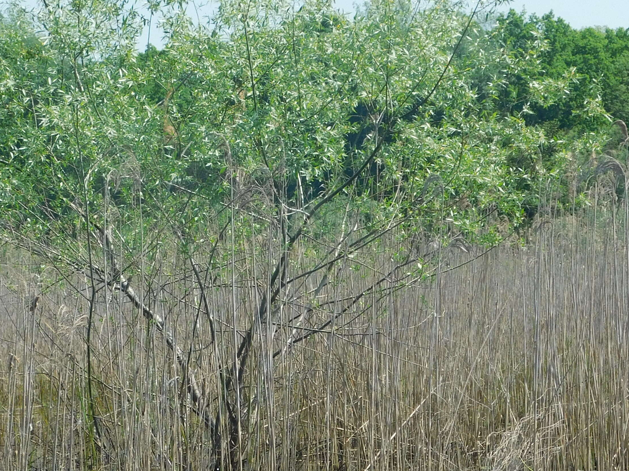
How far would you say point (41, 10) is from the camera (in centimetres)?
1322

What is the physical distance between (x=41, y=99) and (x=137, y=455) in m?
3.32

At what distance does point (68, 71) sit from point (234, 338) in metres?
2.77

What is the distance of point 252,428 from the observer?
11.8 metres

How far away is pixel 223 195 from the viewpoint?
1298cm

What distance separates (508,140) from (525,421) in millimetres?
3224

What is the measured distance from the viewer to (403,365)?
1288cm

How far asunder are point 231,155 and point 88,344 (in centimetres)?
251

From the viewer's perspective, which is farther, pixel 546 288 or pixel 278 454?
pixel 546 288

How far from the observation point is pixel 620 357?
41.6 feet

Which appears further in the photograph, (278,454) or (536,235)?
(536,235)

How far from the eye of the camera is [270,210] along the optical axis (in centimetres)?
1208

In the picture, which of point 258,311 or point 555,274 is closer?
point 258,311

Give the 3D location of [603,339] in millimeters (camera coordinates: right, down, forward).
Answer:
(1543, 555, 12836)

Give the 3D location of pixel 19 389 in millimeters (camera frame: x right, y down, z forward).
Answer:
(-1669, 872, 13498)

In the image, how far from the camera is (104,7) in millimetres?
12800

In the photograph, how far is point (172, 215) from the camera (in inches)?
503

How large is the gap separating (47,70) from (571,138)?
14.7 ft

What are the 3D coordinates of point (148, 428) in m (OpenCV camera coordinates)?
(-0.70, 0.82, 10.15)

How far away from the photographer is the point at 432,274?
1302cm

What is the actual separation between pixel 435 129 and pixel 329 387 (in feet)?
5.55
